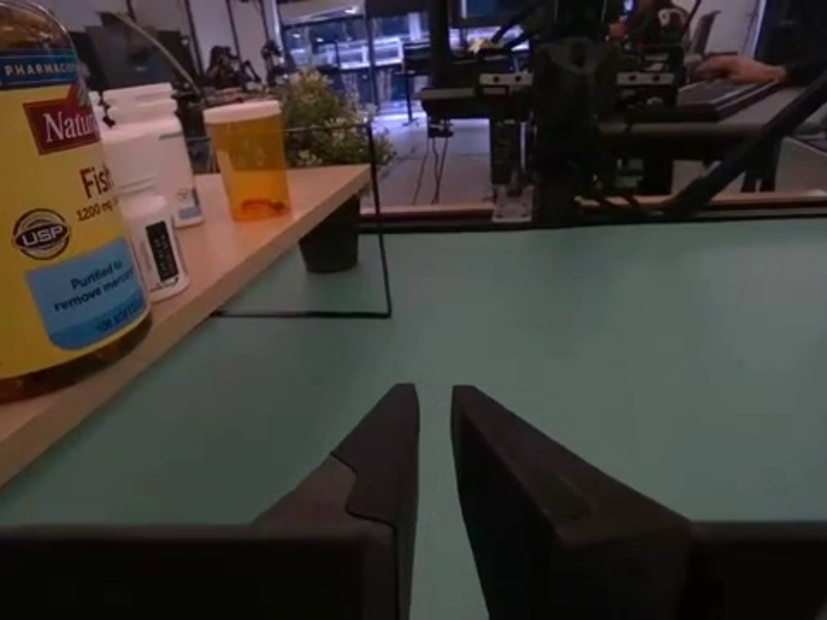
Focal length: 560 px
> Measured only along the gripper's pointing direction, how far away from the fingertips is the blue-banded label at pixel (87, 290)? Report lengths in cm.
about 6.7cm
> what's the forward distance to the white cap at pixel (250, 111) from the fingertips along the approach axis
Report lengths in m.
about 0.253m
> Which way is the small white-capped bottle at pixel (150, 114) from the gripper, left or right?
left
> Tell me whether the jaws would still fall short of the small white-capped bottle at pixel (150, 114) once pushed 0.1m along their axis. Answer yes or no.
yes
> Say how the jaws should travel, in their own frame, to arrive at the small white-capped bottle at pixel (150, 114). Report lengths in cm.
14.8cm to the left, 5.5cm up, 25.1cm forward
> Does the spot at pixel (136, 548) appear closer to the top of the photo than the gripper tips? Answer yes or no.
no
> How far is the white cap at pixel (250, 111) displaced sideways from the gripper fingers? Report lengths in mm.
90mm to the left
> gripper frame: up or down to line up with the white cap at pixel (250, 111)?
up
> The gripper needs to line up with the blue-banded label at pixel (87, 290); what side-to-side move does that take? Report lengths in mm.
102mm to the left
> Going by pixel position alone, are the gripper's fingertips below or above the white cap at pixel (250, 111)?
below
